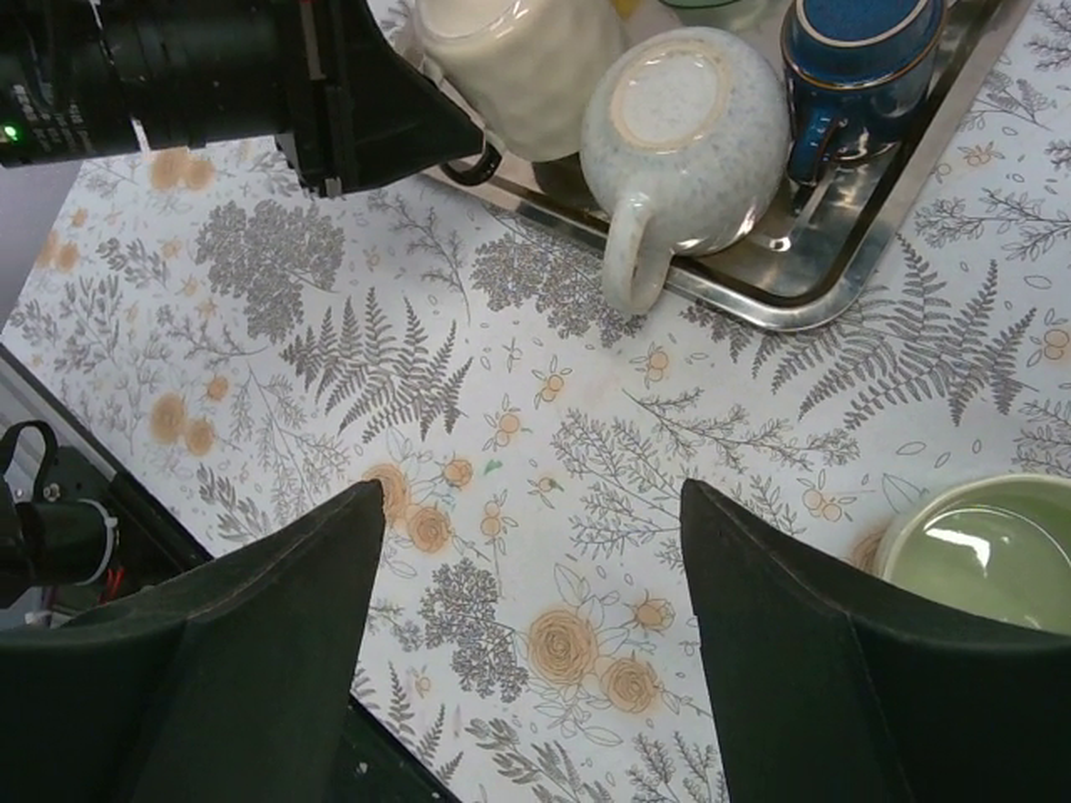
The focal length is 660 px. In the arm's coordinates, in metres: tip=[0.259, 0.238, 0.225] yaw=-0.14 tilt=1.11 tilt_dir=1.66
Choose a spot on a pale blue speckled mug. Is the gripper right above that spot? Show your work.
Pale blue speckled mug: pixel (686, 121)
Where the gripper would land: (702, 516)
Gap right in the picture ≈ 0.018 m (as if seen from straight overhead; perspective puts the point's pixel left of the landing spot)
Gap up in the picture ≈ 0.162 m
Picture right, in the arm's axes = (cos(yaw), sin(yaw)) = (cos(-0.14), sin(-0.14)) = (0.990, -0.140)
Picture up, in the arm's axes = (-sin(yaw), cos(yaw)) = (0.140, 0.990)
Move = gap right · picture right + gap up · picture up = 0.018 · (0.990, -0.140) + 0.162 · (0.140, 0.990) = (0.041, 0.158) m
New position = tip + move = (0.259, 0.238) + (0.041, 0.158) = (0.300, 0.396) m
Distance to move = √(0.041² + 0.158²) = 0.163 m
Lined up (within 0.02 m)? 0.163 ≥ 0.02, so no
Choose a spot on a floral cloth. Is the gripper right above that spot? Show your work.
Floral cloth: pixel (270, 347)
Where the gripper would land: (702, 516)
Gap right in the picture ≈ -0.304 m
Gap up in the picture ≈ 0.123 m
Picture right, in the arm's axes = (cos(yaw), sin(yaw)) = (cos(-0.14), sin(-0.14)) = (0.990, -0.140)
Picture up, in the arm's axes = (-sin(yaw), cos(yaw)) = (0.140, 0.990)
Move = gap right · picture right + gap up · picture up = -0.304 · (0.990, -0.140) + 0.123 · (0.140, 0.990) = (-0.284, 0.164) m
New position = tip + move = (0.259, 0.238) + (-0.284, 0.164) = (-0.025, 0.402) m
Distance to move = √((-0.284)² + 0.164²) = 0.328 m
Lined up (within 0.02 m)? 0.328 ≥ 0.02, so no
